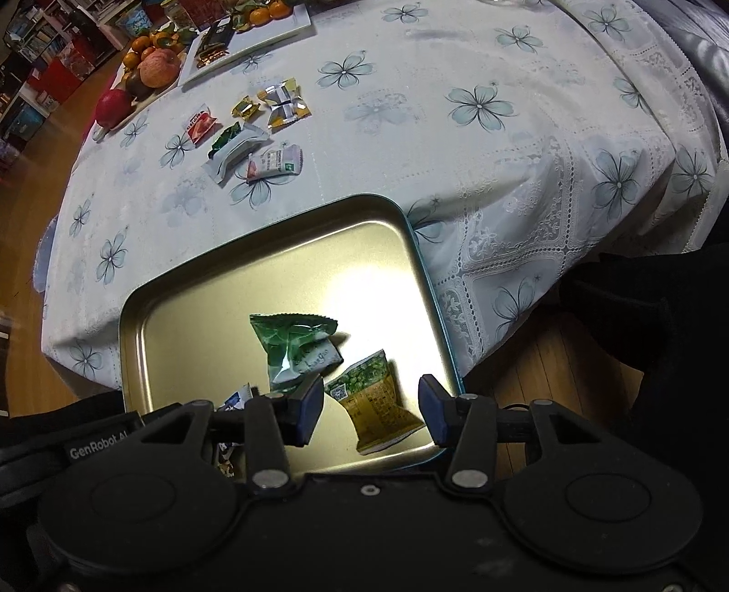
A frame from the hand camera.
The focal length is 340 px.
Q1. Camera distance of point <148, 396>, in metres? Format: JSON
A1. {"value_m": 0.289}

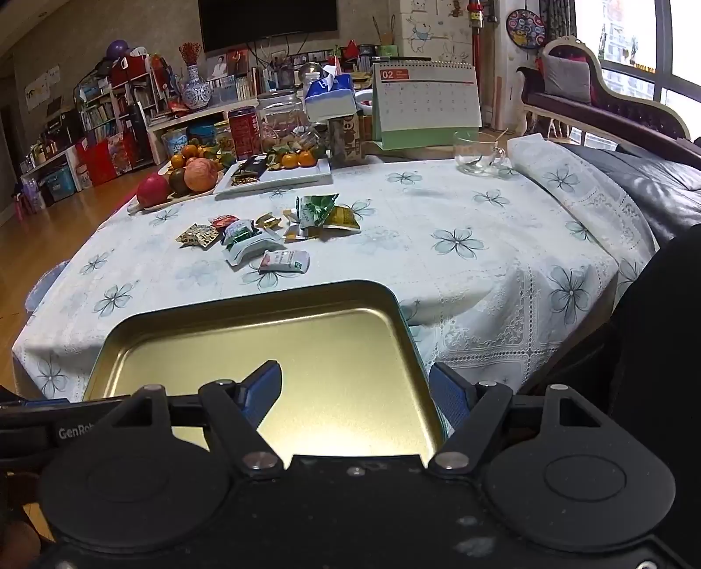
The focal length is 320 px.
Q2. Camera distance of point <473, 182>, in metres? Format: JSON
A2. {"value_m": 0.599}

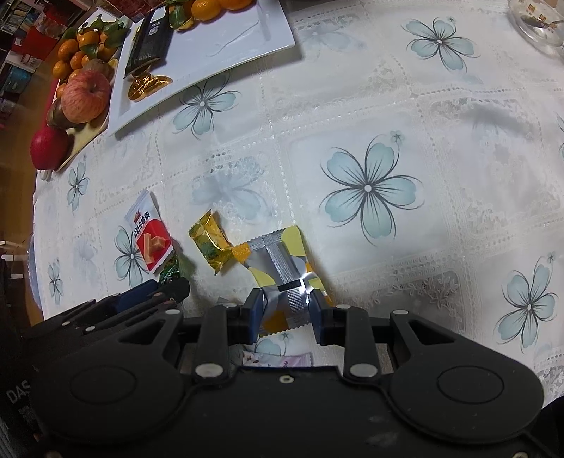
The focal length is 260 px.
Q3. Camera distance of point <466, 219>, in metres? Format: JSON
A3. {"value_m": 0.170}

